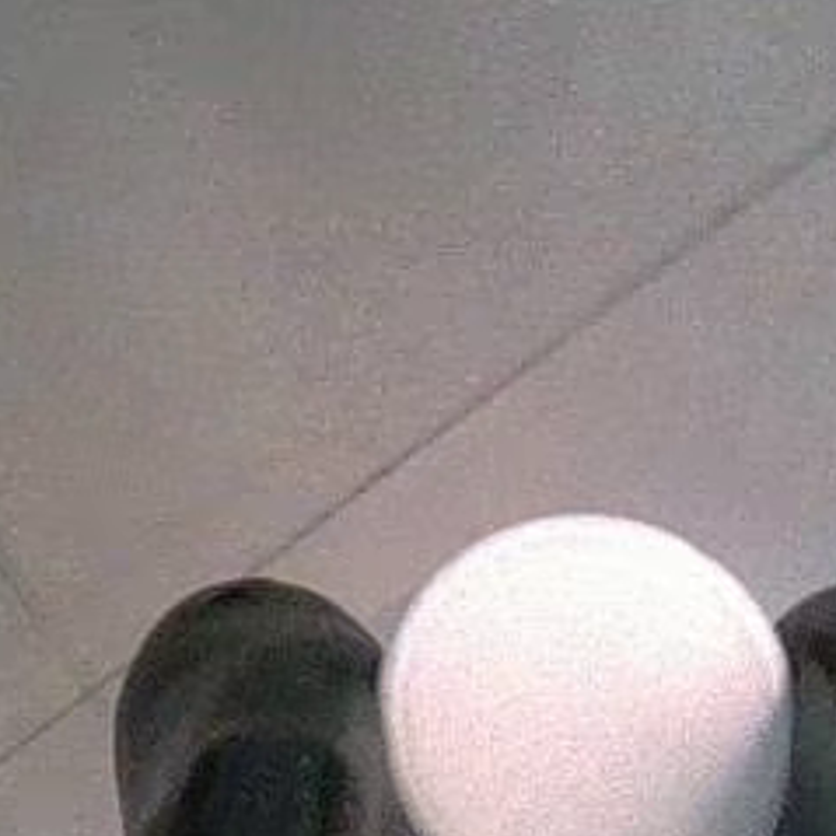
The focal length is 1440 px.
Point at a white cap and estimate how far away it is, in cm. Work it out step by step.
Position in the image: (585, 683)
Opposite edges: (386, 736), (788, 736)
Span in pixels = 788 - 386 = 402 px
Actual span: about 2.5 cm
Depth = focal length * actual span / span in pixels = 1440 * 2.5 / 402 = 9.0 cm
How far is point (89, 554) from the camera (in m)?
0.668
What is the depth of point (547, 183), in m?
0.608
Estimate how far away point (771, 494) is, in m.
0.605
